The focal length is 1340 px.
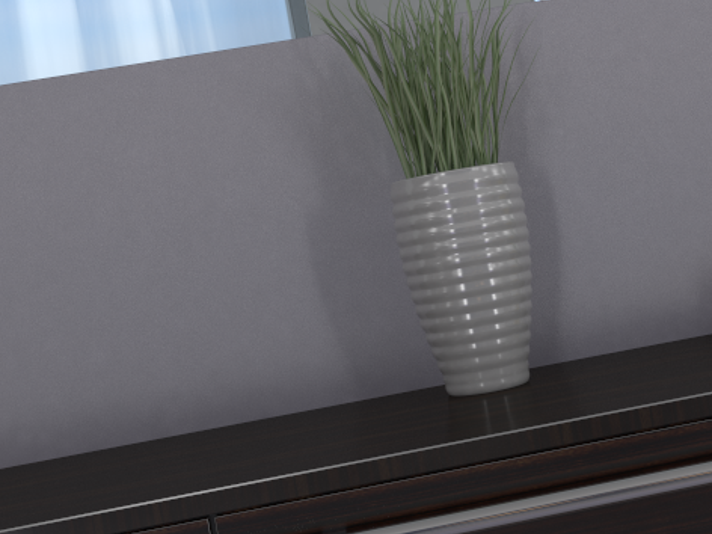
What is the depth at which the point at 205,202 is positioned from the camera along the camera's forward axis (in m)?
1.63

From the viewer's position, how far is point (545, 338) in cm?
164

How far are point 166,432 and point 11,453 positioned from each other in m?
0.18

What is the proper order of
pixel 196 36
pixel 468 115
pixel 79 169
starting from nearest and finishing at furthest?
pixel 468 115 < pixel 79 169 < pixel 196 36

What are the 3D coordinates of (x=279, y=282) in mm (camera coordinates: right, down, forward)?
(-91, 18, 1632)

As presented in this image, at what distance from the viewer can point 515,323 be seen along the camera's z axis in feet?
4.80

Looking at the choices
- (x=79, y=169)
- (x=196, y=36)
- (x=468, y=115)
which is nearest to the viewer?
(x=468, y=115)

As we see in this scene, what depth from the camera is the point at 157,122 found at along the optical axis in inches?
64.1

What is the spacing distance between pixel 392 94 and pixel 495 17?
243mm

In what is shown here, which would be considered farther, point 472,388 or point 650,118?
point 650,118

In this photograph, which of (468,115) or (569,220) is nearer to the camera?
(468,115)

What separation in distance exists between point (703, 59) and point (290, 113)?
20.5 inches

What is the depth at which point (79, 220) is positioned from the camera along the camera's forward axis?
64.1 inches

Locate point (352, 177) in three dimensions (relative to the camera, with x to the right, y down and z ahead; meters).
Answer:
(0.00, -0.11, 1.63)

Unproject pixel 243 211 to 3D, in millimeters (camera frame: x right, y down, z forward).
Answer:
(-134, -67, 1631)

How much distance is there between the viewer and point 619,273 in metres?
1.64

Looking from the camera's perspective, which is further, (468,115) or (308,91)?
(308,91)

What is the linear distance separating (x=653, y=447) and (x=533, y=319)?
0.48 metres

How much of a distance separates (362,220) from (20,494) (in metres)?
0.51

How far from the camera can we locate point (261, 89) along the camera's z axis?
163cm

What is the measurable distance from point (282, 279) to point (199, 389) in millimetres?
163

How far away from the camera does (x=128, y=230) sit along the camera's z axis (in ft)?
5.35

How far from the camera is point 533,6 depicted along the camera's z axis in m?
1.63
